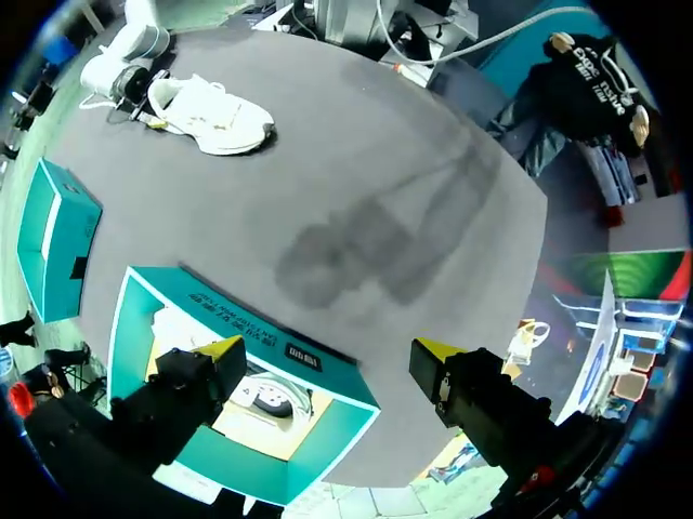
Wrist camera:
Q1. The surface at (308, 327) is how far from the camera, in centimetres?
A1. 36.8 cm

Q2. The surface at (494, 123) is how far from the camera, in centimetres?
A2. 94.1 cm

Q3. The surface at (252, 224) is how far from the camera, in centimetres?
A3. 36.0 cm

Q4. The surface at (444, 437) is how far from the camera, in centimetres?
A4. 40.8 cm

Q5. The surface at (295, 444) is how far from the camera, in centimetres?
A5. 34.9 cm

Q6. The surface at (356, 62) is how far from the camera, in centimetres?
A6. 39.4 cm

